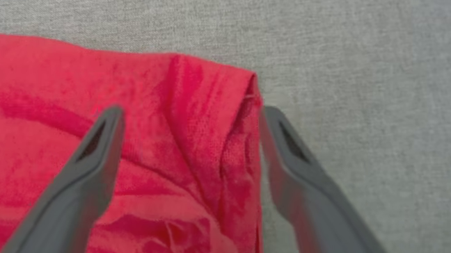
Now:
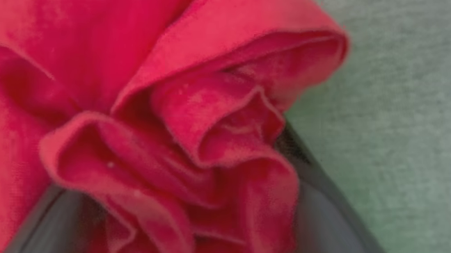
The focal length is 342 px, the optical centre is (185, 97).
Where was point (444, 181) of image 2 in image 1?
hidden
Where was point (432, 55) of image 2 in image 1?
hidden
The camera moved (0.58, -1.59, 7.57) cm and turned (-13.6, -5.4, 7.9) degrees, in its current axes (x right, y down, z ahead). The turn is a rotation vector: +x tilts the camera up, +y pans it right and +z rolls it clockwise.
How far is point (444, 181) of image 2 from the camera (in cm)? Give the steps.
Match in image 1: hidden, so can't triangulate
Depth: about 8.5 cm
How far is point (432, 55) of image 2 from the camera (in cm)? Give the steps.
Match in image 1: hidden, so can't triangulate
Depth: about 8.2 cm
